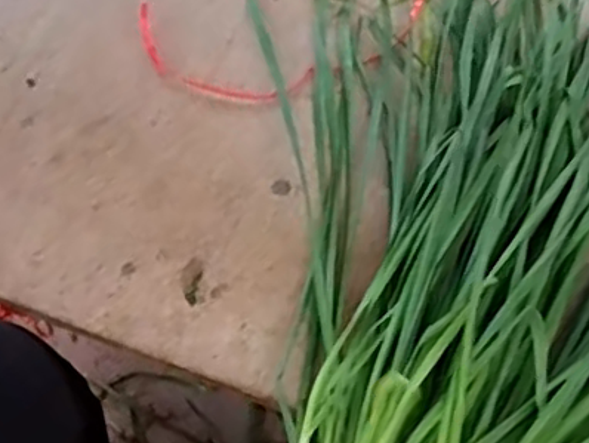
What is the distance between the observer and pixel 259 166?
1.582ft

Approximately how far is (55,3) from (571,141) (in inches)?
13.05

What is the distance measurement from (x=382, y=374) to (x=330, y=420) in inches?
1.28

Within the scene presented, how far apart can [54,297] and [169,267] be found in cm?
6.2

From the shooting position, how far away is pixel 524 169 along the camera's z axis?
17.63 inches

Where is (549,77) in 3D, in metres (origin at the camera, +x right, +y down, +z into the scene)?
(0.155, -0.087, 0.501)

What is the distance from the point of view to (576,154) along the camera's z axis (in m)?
0.464

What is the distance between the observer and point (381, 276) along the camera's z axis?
0.417 m

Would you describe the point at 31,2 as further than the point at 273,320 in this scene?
Yes

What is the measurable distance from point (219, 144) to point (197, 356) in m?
0.131

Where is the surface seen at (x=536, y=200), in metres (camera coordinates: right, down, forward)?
(0.128, -0.011, 0.437)

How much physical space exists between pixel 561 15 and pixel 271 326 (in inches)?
11.36

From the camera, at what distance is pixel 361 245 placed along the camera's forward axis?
1.494ft

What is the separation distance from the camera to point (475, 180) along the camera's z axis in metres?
0.442

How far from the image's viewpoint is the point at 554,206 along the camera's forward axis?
43.7 centimetres

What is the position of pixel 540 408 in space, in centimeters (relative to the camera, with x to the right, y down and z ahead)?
(11.2, 8.5, 37.4)

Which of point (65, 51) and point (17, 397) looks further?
point (65, 51)

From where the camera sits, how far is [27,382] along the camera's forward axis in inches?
17.01

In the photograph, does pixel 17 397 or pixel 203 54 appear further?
pixel 203 54

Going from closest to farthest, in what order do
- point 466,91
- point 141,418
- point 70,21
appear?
1. point 466,91
2. point 70,21
3. point 141,418

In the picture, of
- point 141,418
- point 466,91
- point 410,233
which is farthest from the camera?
point 141,418

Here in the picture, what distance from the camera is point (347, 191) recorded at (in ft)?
1.552

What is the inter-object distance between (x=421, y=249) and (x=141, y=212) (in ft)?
0.520
